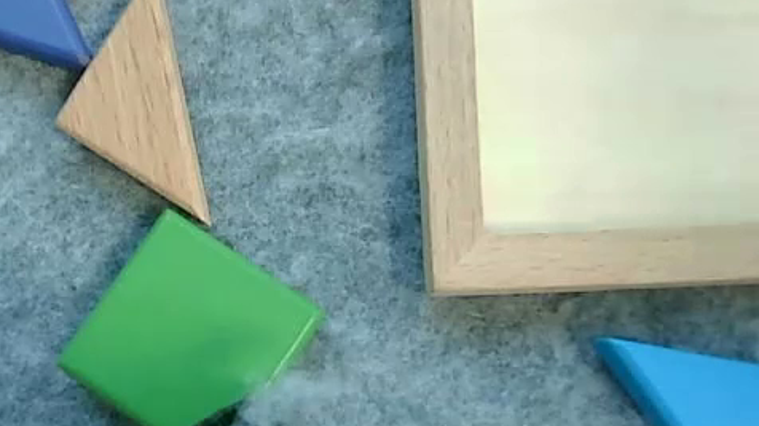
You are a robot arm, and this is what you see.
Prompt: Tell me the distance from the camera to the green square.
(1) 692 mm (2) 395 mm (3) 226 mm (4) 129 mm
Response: (4)

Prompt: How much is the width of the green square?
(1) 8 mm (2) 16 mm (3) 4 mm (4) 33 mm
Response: (4)

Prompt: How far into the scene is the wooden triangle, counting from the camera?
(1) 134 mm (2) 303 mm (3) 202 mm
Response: (1)

